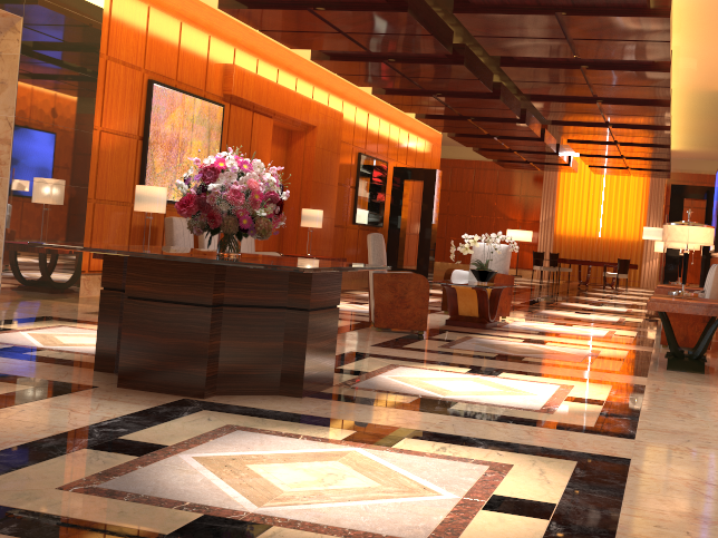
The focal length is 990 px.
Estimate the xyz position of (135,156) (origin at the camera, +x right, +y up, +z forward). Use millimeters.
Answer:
(-2649, 1341, 11828)

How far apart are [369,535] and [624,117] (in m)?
14.4

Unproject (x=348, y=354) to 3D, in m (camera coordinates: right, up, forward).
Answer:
(-0.08, -0.66, 7.68)

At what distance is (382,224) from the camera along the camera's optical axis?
2164 cm

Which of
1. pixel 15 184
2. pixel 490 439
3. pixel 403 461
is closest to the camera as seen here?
pixel 403 461

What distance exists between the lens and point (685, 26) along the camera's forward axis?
13337mm

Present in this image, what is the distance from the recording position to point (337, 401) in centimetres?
552

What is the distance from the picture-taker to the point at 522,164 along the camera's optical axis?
27372mm

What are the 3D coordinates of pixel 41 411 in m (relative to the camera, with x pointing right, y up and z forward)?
(-1.46, -0.65, 4.64)

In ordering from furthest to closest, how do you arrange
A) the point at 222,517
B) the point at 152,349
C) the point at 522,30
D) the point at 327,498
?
the point at 522,30, the point at 152,349, the point at 327,498, the point at 222,517

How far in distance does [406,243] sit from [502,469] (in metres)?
19.8

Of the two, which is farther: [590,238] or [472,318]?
[590,238]

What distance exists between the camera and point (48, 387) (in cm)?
529

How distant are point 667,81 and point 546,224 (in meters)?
19.3

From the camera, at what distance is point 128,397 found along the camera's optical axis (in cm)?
517

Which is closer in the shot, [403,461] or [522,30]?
[403,461]

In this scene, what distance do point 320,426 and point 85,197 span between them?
6786 mm

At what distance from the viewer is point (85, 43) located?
10.5m

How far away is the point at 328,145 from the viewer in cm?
1762

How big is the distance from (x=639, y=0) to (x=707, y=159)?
22.7m

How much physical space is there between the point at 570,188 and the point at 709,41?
699 inches

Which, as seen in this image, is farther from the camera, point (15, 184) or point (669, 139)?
point (669, 139)

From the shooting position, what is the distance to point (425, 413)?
5.34m
